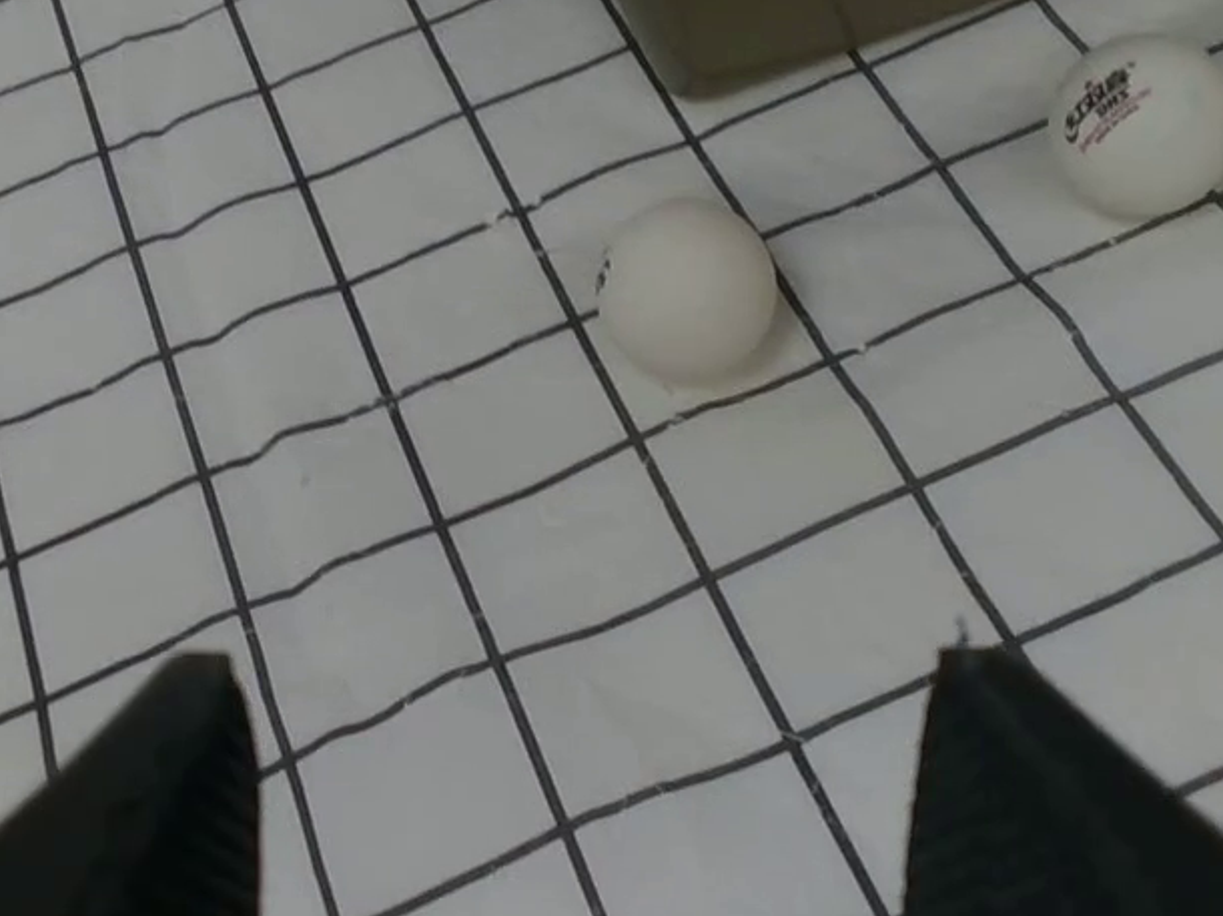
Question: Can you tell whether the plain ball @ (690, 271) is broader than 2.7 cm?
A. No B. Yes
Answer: B

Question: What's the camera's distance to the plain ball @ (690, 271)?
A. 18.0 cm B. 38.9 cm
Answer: B

